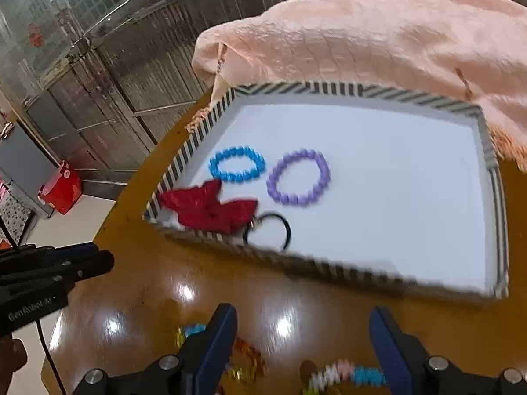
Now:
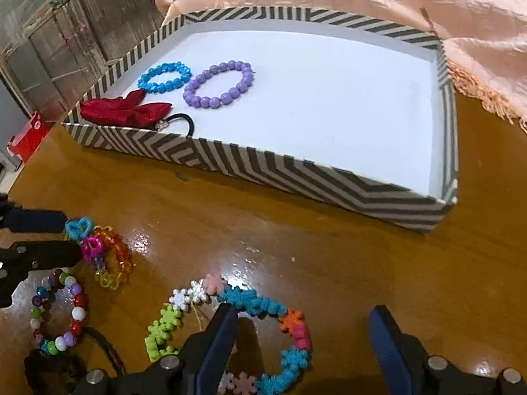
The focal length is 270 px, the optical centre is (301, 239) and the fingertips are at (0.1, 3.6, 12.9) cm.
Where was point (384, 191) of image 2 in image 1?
[462, 295]
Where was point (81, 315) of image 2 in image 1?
out of view
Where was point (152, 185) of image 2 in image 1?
[261, 285]
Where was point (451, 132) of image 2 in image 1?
[502, 223]
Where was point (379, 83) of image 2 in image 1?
[436, 167]
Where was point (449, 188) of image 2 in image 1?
[502, 281]
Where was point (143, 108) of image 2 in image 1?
[230, 206]
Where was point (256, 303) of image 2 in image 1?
[378, 378]
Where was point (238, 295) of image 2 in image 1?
[364, 373]
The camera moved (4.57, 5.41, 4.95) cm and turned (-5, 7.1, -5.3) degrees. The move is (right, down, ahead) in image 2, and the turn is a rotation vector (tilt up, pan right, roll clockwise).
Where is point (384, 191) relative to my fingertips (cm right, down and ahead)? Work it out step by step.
Match in image 1: (462, 295)
Lens distortion: too large to triangulate
Estimated depth ≈ 12.4 cm
Right of the camera ≈ 4.0 cm
Down from the camera ≈ -2.3 cm
Offset = (right, down, depth) - fingertips = (4.0, -2.3, 12.4) - (0.1, 3.6, 12.9) = (3.9, -5.9, -0.5) cm
Would the fingertips close on that exact spot? no
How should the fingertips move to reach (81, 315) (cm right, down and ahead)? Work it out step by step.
Match in image 1: out of view, so can't triangulate
Estimated depth ≈ 12.3 cm
Right of the camera ≈ -13.8 cm
Down from the camera ≈ 4.8 cm
Offset = (right, down, depth) - fingertips = (-13.8, 4.8, 12.3) - (0.1, 3.6, 12.9) = (-13.9, 1.2, -0.6) cm
Would the fingertips close on that exact spot? no
